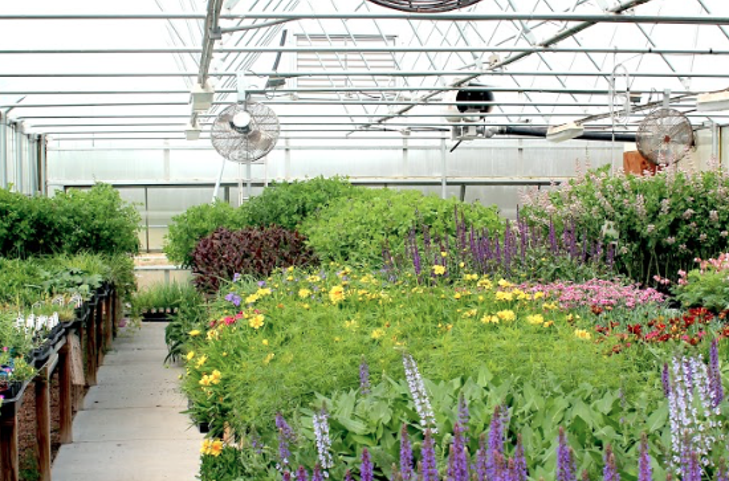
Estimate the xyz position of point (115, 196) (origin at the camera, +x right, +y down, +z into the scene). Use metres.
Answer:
(-2.68, -0.47, 11.18)

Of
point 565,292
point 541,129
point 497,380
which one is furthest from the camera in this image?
point 541,129

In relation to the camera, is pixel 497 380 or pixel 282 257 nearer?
pixel 497 380

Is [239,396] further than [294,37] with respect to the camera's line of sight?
No

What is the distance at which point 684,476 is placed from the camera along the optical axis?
1.99m

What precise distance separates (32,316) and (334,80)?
33.9 feet

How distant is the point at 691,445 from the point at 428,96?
43.2 feet

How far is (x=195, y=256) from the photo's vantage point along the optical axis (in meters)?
9.08

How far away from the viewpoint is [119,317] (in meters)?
12.1

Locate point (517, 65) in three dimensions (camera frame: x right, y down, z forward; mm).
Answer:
(2150, -2454, 14265)

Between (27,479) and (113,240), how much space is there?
5026 millimetres

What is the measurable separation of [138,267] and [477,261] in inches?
464

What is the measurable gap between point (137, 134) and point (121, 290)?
7.57m

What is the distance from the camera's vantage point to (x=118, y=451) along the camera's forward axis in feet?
21.4

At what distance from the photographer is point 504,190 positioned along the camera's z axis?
2051 centimetres

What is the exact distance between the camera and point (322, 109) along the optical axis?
56.8ft

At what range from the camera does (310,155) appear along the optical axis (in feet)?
64.5

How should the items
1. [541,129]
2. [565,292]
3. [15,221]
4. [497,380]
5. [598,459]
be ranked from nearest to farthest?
[598,459], [497,380], [565,292], [15,221], [541,129]

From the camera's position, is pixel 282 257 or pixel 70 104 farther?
pixel 70 104

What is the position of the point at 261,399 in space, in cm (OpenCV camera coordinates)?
(-32, 50, 323)

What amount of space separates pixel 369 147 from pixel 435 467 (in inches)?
714

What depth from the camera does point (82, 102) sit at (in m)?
13.7

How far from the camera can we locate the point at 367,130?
61.7 ft
